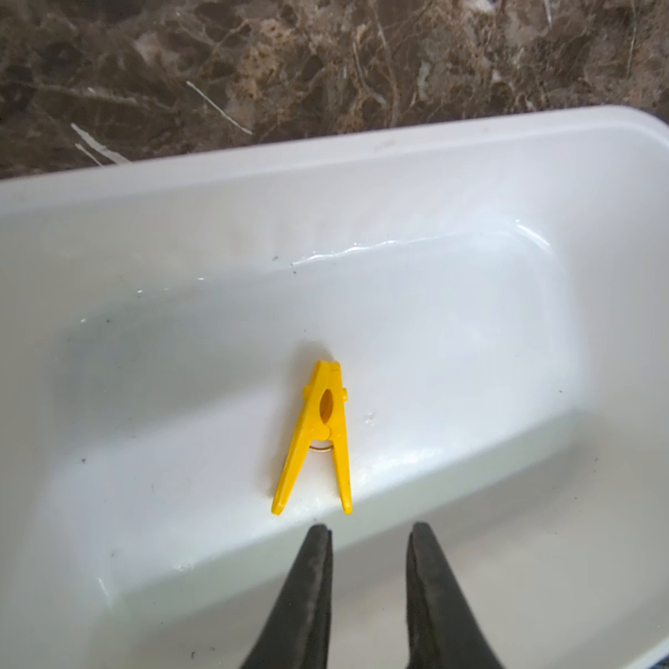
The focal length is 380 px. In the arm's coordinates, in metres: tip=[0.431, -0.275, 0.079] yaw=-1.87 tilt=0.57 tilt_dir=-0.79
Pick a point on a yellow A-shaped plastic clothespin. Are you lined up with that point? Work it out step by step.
Yellow A-shaped plastic clothespin: at (319, 423)
Spot straight below the gripper: (326, 471)
Gap right in the image ~ -0.005 m
Gap up in the image ~ 0.020 m
Image right, in the arm's axes = (cos(yaw), sin(yaw)) = (cos(-1.87), sin(-1.87)) = (-0.295, -0.956)
Image up, in the arm's axes = (-sin(yaw), cos(yaw)) = (0.956, -0.295)
Move = gap right * image right + gap up * image up = -0.005 * (-0.295, -0.956) + 0.020 * (0.956, -0.295) = (0.021, -0.001) m
Goal = tip + move = (0.431, -0.275) + (0.021, -0.001) = (0.452, -0.276) m
Distance to move = sqrt(0.021**2 + (-0.001)**2) = 0.021 m
Lined up (within 0.02 m)? 0.021 >= 0.02, so no
